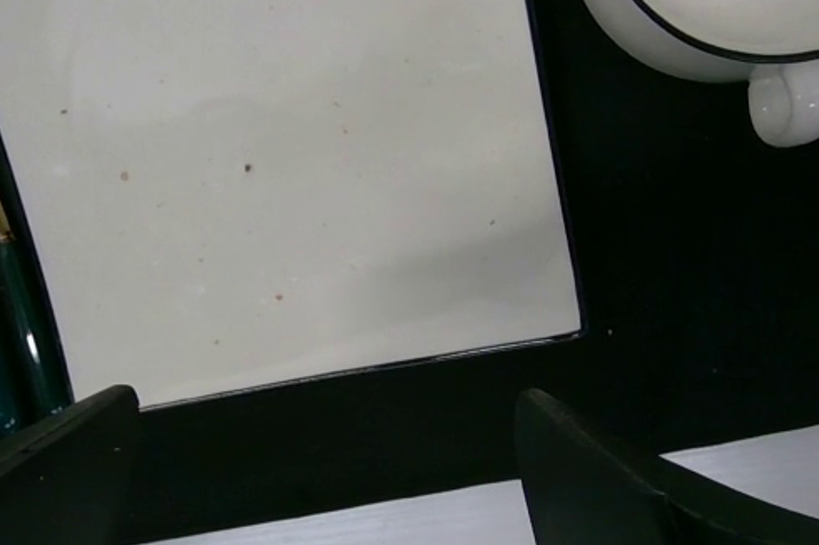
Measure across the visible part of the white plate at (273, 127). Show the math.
Physical size ~ 20.9 cm
Edges: (13, 168), (537, 79)
Size in the image = sqrt((537 - 13)**2 + (168 - 79)**2) = 532 px
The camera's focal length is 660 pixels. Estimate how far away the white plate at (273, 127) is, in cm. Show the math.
Depth = focal length * physical size / size in the image = 660 * 20.9 / 532 = 25.9 cm
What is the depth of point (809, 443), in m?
0.247
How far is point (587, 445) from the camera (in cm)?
10.4
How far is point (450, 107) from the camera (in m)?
0.234
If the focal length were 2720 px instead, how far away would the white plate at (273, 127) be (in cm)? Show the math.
Depth = focal length * physical size / size in the image = 2720 * 20.9 / 532 = 106.9 cm
